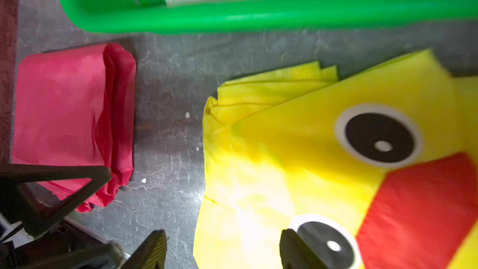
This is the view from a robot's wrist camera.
Prompt: Give the up/down error between the gripper's forward axis and the green basket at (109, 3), measured in the wrist camera view.
a: down 12.1 centimetres
b: up 12.1 centimetres
Response: b

Prompt: In the wrist camera image, does the gripper need to move up or down to point straight at the red sheet at (76, 87)?
a: up
b: down
Response: a

Prompt: Distance of the red beak from the gripper fingertips?
a: 16.8 centimetres
b: 10.4 centimetres
Response: a

Prompt: To center the gripper on the green basket, go left or right?
a: left
b: right
Response: a

